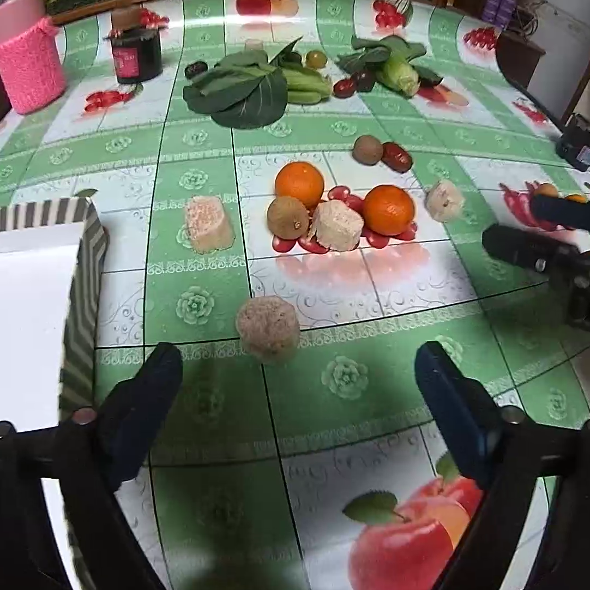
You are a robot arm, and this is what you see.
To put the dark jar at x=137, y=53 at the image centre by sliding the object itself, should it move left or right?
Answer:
right
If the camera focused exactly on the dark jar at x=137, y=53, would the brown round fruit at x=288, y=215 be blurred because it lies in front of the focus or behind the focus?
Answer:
in front of the focus
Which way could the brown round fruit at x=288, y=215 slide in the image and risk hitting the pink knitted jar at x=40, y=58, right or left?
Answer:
left
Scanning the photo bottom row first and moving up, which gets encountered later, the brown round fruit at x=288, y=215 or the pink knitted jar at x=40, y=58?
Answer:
the pink knitted jar
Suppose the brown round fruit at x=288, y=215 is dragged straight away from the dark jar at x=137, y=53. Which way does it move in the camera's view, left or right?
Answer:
right
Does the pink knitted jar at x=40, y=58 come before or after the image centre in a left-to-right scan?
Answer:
before
